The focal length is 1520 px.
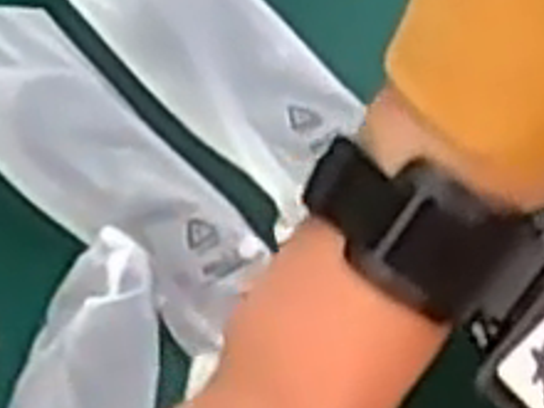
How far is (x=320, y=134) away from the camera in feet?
1.80

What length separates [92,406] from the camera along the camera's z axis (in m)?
0.51

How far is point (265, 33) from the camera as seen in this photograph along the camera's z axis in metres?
0.57

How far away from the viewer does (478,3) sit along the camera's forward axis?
38.5 centimetres

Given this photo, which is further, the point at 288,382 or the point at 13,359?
the point at 13,359

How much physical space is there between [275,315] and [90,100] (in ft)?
0.55

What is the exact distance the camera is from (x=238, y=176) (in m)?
0.55

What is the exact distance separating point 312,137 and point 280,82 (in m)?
0.03

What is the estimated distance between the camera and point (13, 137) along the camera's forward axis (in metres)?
0.55

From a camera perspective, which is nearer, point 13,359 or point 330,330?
point 330,330

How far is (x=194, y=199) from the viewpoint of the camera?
53.8cm

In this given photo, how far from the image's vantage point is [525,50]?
0.38m

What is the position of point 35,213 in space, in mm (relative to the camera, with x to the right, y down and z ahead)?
(-83, 3, 550)

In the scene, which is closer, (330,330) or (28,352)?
(330,330)

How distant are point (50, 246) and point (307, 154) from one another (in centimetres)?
9.5

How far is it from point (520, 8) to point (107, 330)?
204 millimetres

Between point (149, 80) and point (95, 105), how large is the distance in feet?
0.07

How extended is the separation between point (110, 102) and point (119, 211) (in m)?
0.04

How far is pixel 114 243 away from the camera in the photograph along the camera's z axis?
0.53 m

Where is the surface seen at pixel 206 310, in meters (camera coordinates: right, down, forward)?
(-0.022, 0.036, 0.525)

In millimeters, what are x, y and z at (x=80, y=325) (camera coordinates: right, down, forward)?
(-63, 40, 517)
